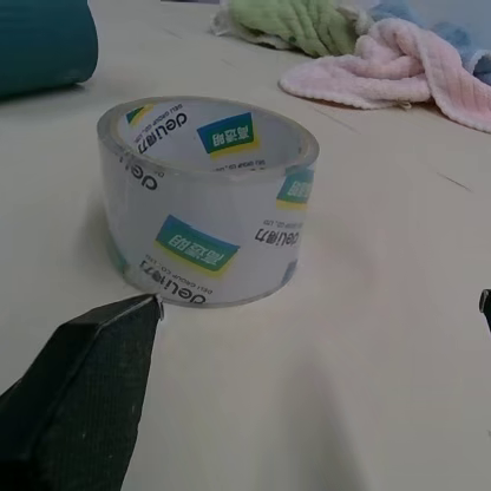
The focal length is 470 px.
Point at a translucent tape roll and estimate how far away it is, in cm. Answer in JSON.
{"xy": [253, 158], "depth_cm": 23.2}
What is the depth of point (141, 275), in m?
0.191
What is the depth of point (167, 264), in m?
0.182
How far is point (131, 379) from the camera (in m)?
0.084
